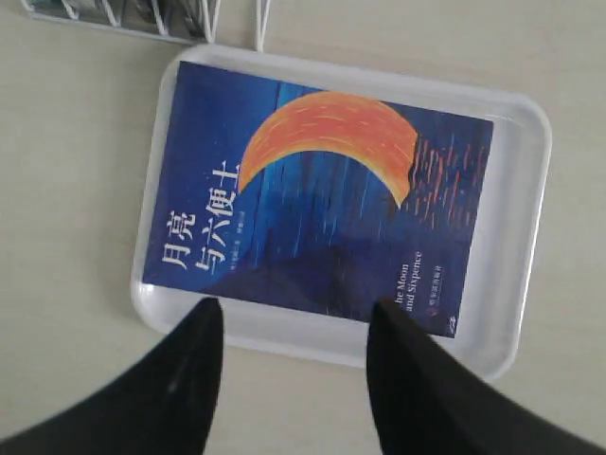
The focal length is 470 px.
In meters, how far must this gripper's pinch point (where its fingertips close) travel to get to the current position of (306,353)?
0.211

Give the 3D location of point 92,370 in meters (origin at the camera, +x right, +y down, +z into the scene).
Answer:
(-0.145, 0.112, 0.326)

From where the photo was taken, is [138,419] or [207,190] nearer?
[138,419]

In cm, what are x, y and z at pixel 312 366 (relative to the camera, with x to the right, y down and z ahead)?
(0.8, 10.9, 32.3)

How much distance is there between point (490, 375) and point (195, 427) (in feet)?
0.914

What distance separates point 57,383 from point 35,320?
46mm

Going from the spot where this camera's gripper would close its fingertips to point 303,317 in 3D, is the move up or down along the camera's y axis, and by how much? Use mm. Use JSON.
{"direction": "down", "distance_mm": 43}

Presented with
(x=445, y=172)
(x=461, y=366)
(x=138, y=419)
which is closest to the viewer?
(x=138, y=419)

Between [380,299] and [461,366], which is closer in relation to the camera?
[461,366]

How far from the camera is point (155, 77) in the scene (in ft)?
1.050

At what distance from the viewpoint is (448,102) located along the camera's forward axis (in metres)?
0.310

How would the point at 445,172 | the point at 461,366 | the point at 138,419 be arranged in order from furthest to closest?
the point at 445,172
the point at 461,366
the point at 138,419

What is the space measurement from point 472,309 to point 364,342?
77mm

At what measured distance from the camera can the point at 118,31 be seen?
0.321 meters

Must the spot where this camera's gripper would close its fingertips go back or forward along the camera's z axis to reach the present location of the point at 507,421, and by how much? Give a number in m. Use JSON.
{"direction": "back", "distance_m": 0.052}

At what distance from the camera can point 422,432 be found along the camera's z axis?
0.078 metres

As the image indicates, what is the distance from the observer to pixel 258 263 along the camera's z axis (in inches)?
12.23

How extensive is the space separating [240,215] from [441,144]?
0.140 meters

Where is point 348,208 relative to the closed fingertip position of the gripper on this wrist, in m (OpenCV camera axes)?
(0.032, -0.032, 0.188)

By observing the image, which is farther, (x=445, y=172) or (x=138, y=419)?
(x=445, y=172)

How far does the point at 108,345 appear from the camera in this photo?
0.326 metres

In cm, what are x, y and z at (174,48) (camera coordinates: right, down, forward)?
(-8.6, -10.8, 32.0)

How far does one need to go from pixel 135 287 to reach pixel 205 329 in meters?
0.241

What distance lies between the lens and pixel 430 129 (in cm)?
30.5

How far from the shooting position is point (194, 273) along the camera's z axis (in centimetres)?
31.2

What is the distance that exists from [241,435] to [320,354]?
0.078m

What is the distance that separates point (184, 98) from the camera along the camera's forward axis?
0.309 metres
